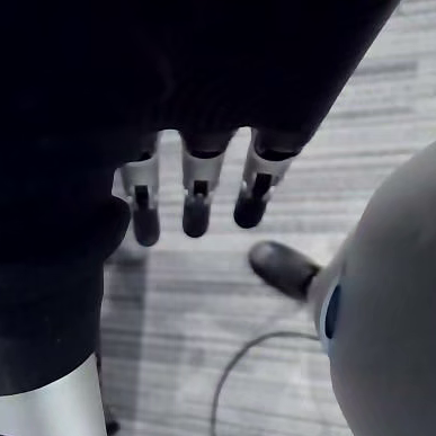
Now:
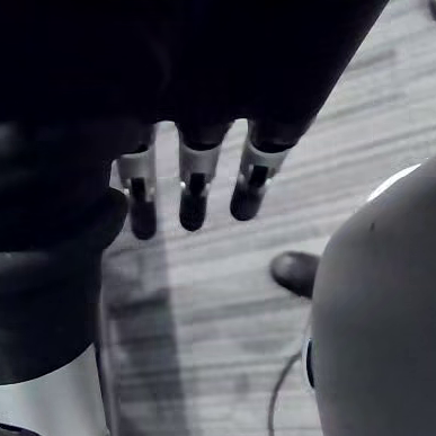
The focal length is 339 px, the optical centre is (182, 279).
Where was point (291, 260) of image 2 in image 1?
[271, 250]
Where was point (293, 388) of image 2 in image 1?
[245, 371]
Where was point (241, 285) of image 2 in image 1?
[217, 264]
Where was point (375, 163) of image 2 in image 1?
[371, 172]
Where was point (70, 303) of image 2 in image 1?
on the gripper
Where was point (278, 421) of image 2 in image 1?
[224, 400]
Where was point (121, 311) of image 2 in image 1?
hidden
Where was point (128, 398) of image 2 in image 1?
hidden
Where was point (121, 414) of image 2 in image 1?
hidden
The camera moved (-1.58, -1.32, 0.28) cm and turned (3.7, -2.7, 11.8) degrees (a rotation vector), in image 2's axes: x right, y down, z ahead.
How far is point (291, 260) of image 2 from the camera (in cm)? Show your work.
In image 1: (271, 250)
Lens distortion: small
Without the rotation = (271, 250) rotated by (-3.7, 2.7, -11.8) degrees = (282, 252)
Disparity in x = 282 − 291 = -9 px, too small to triangulate
Depth by eye ≈ 55.1 cm
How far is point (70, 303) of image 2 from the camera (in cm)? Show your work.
In image 1: it moves with the camera, so can't triangulate
Depth by eye ≈ 6.3 cm
